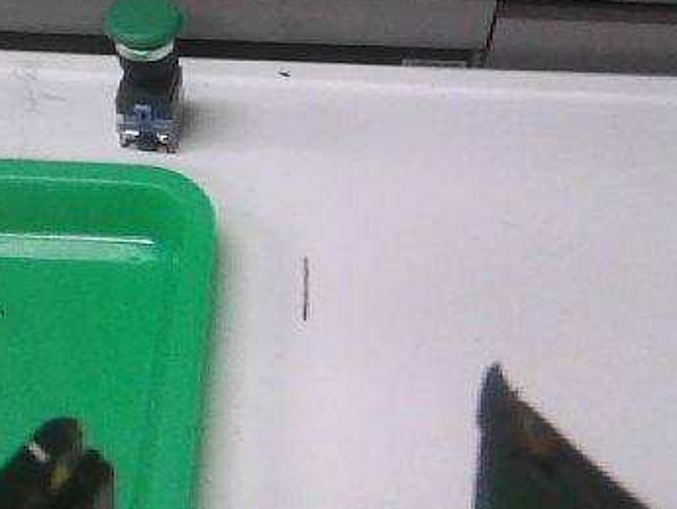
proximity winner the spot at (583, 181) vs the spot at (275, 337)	spot at (275, 337)
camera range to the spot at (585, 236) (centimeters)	49.1
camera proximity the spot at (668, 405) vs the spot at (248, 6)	spot at (668, 405)
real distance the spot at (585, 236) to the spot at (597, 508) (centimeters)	41.5
